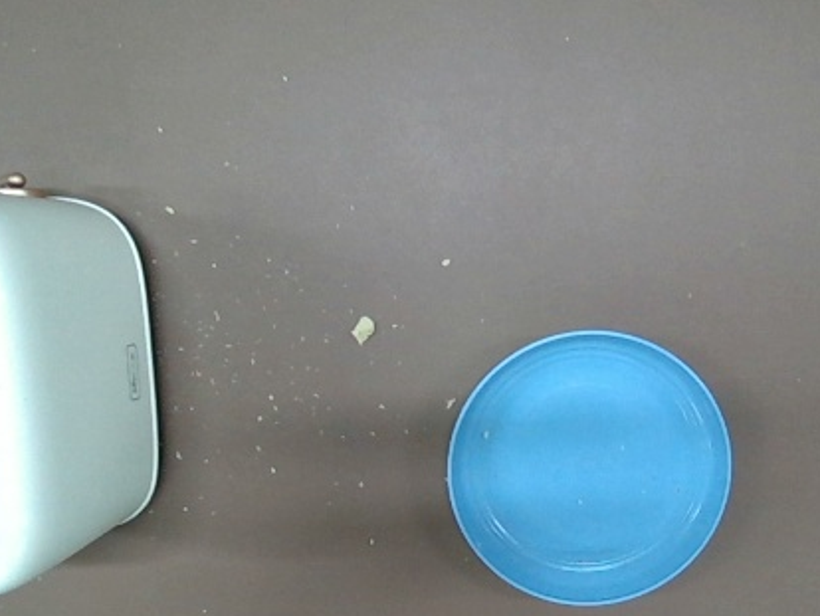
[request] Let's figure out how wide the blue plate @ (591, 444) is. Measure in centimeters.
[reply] 19.8 cm or so.
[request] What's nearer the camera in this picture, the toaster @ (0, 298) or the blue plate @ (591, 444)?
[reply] The toaster is the nearer one.
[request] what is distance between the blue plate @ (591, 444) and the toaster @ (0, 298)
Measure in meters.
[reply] Roughly 0.372 m in a straight line.
